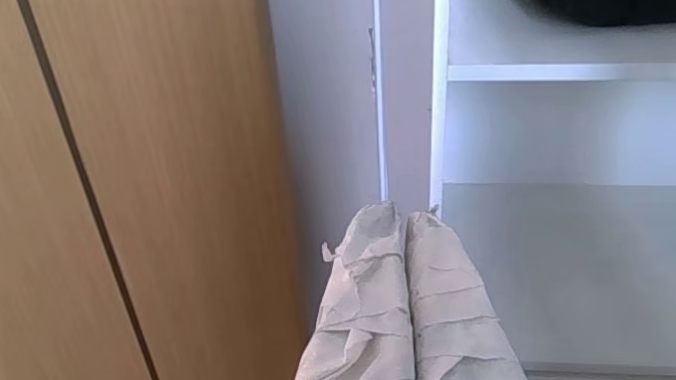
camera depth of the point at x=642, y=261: 1072 millimetres
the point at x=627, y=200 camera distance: 1213 millimetres
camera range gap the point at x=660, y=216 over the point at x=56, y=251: 603 millimetres
